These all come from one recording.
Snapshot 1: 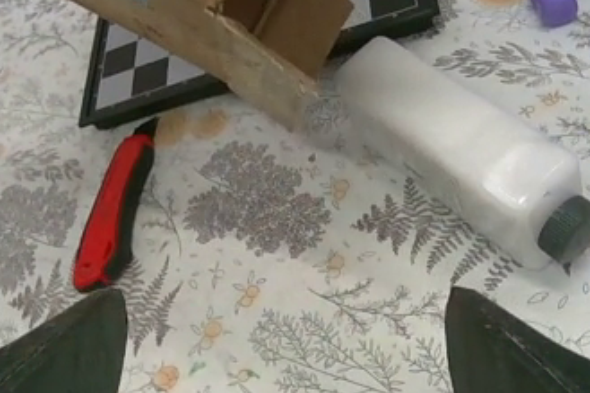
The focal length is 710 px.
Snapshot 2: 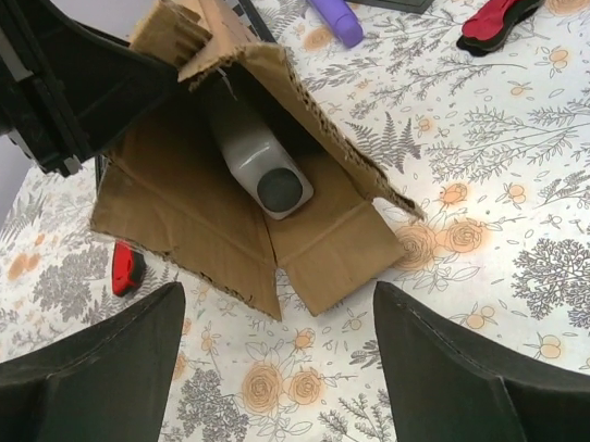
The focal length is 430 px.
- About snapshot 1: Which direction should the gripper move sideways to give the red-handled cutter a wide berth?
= right
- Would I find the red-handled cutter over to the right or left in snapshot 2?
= left
